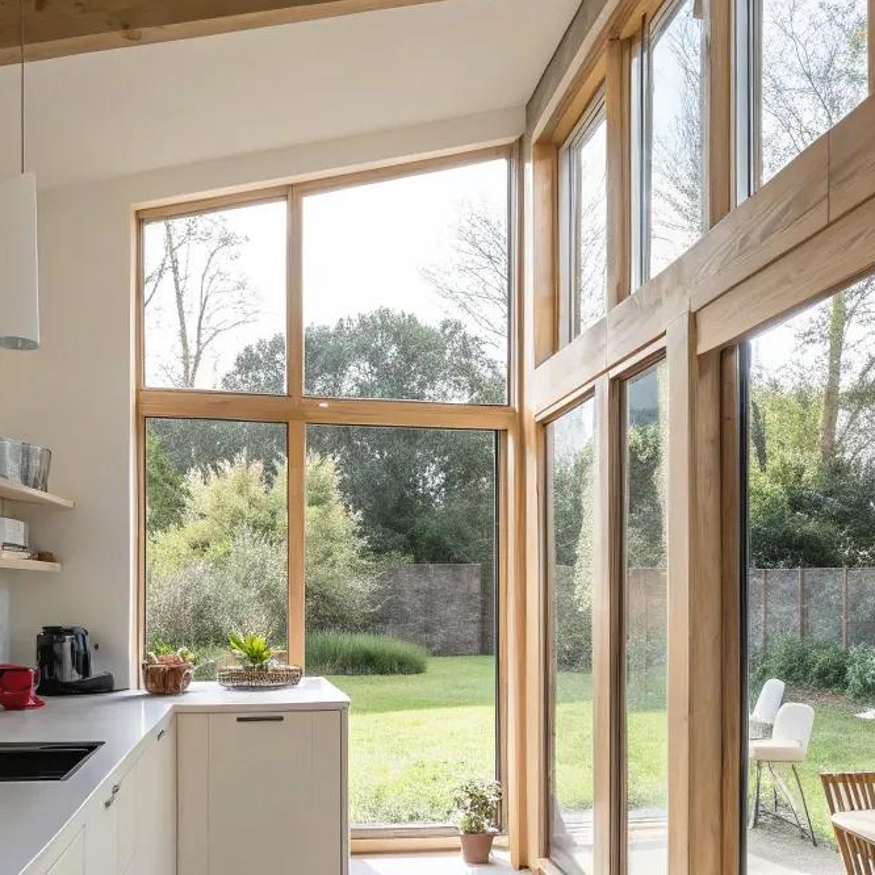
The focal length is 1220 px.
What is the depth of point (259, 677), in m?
5.043
